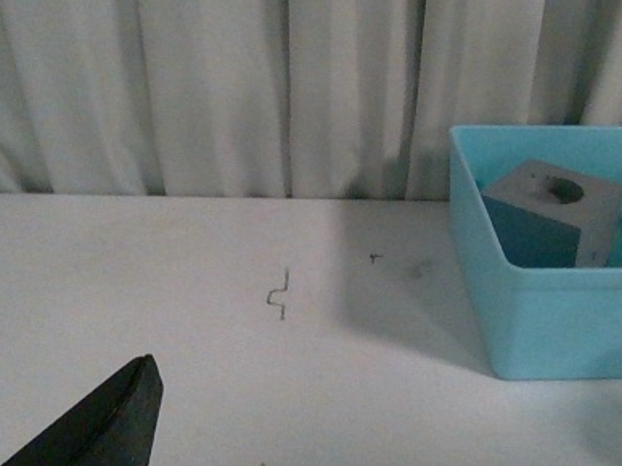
### Camera distance of the box located at (606, 315) (cm)?
About 42.2 cm.

### For the next grasp on the box located at (606, 315), shift left or shift right?
Right.

